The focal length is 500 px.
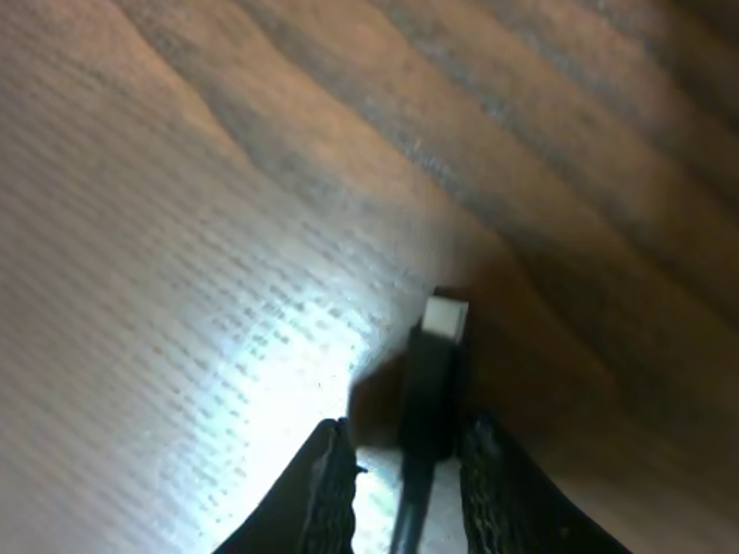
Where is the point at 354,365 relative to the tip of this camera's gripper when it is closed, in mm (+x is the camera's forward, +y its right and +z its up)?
(5, -6, 17)

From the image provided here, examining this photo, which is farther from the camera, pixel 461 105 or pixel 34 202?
pixel 34 202

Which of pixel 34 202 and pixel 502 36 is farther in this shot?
pixel 34 202

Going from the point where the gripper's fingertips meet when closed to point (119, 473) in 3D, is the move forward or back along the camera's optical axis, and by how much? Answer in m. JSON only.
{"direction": "forward", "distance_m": 0.022}

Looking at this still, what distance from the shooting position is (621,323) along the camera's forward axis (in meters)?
0.088

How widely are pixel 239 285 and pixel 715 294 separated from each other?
0.088m

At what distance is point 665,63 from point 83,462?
14.5 centimetres

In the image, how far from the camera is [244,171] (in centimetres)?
10.0

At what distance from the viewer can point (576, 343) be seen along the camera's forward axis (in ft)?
0.295

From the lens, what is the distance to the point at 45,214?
111mm

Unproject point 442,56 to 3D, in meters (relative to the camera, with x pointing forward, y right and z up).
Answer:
(0.088, 0.013, 0.039)

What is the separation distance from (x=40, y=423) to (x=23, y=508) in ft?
0.077

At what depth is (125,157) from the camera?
10.5 cm

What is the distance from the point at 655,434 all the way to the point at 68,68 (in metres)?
0.136

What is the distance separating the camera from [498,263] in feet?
0.299

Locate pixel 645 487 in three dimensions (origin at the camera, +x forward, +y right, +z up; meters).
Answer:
(0.091, 0.051, -0.039)

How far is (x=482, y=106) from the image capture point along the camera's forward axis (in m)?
0.088

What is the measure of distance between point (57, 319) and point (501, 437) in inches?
3.90

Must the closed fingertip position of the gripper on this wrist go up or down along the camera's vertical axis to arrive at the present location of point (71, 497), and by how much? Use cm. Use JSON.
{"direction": "down", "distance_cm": 1.8}

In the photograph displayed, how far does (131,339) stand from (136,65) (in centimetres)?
5.7

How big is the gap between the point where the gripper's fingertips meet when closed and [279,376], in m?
0.027

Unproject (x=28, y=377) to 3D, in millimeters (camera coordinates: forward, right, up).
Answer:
(119, -79, -24)

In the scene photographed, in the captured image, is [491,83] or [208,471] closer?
[491,83]

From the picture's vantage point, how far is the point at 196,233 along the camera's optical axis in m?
0.104

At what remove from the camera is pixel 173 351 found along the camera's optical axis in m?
0.109
